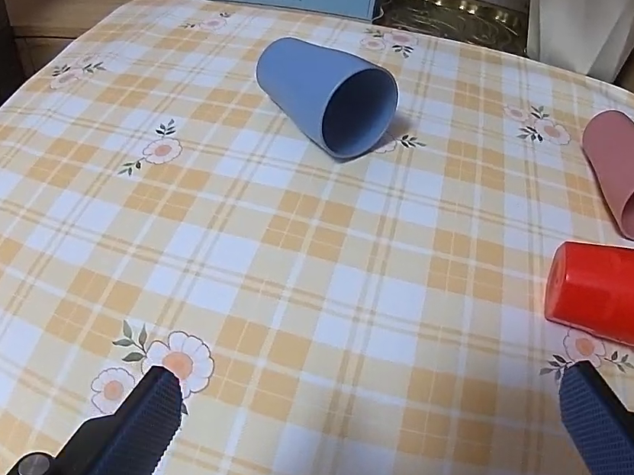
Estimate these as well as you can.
Which of the two gets the larger horizontal pixel coordinate, the red cup @ <609, 291> or the blue cup @ <355, 102>?
The red cup.

To grab the blue cup @ <355, 102> from the side while staying clear of the red cup @ <609, 291>, approach from its right or left side, camera's view?
Left.

If y coordinates were measured upward from the bottom edge of the photo, which of the blue cup @ <355, 102> or the red cup @ <609, 291> would have the smaller y?
The red cup.

